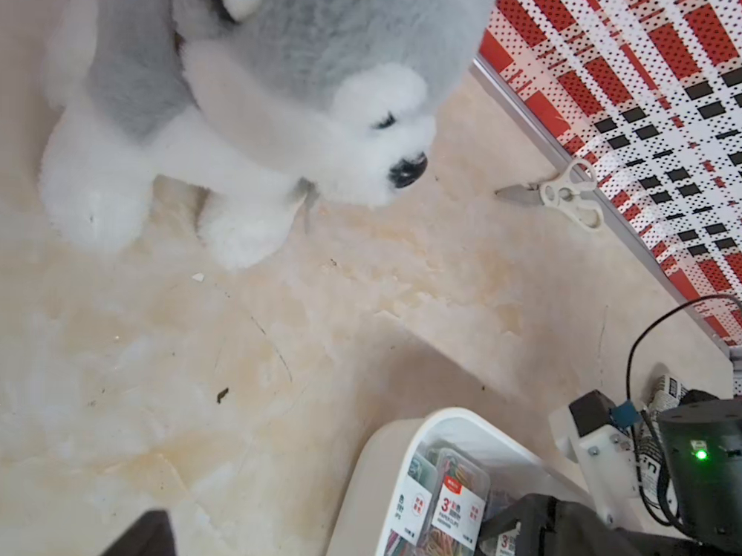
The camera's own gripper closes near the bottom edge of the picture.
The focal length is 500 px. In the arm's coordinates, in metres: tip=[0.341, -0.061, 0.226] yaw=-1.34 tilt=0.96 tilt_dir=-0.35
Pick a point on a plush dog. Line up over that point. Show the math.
Plush dog: pixel (264, 47)
Going straight down, the gripper lands at: (107, 455)
Error right in the picture ≈ -0.011 m, ignoring height (the point only appears right of the landing spot because of the viewpoint)
Error up in the picture ≈ 0.115 m
Picture right, in the arm's axes = (cos(yaw), sin(yaw)) = (cos(-1.34), sin(-1.34)) = (0.229, -0.973)
Picture up, in the arm's axes = (-sin(yaw), cos(yaw)) = (0.973, 0.229)
Move = error right * picture right + error up * picture up = -0.011 * (0.229, -0.973) + 0.115 * (0.973, 0.229) = (0.109, 0.037) m
Goal = tip + move = (0.341, -0.061) + (0.109, 0.037) = (0.450, -0.024) m
Length of the move = sqrt(0.109^2 + 0.037^2) = 0.115 m
Lined up before the move (within 0.02 m)? 0.115 >= 0.02, so no
